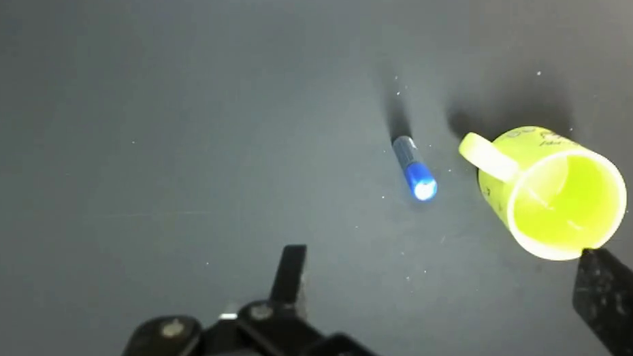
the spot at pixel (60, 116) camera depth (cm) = 45.4
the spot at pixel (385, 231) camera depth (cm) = 47.1
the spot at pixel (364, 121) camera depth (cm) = 44.1
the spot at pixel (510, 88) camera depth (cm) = 42.6
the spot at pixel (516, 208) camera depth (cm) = 44.4
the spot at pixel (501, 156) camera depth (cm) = 37.0
